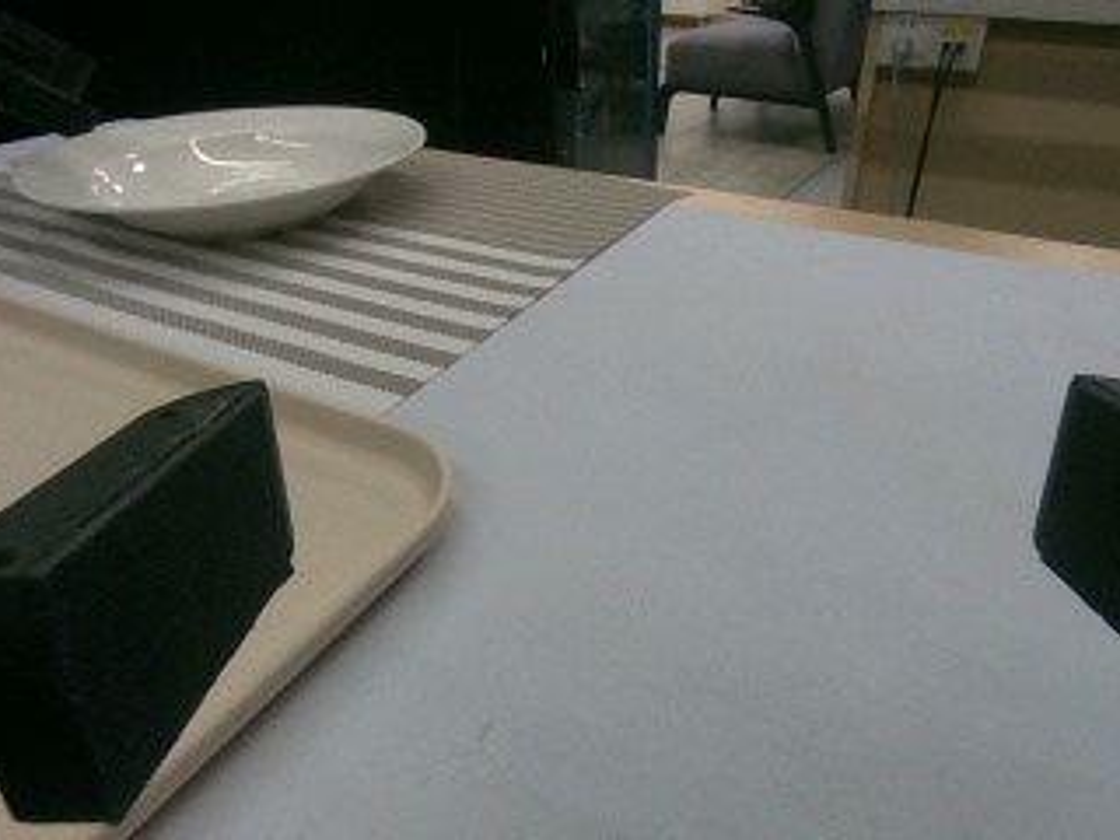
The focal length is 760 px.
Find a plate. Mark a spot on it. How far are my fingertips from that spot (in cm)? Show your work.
Where the fingertips would meet: at (667, 464), depth ≈ 11.2 cm
Plate: at (218, 166), depth ≈ 48.1 cm
Forward = object depth - fingertip depth = 48.1 - 11.2 = 36.9 cm
Right of the fingertips ≈ -25.6 cm
Down from the fingertips ≈ -16.8 cm
Distance = sqrt(forward^2 + right^2 + down^2) = sqrt(36.9^2 + (-25.6)^2 + (-16.8)^2) = 48.0 cm
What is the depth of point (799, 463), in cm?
23.8
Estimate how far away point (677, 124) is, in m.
3.720
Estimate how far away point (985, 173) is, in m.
1.387
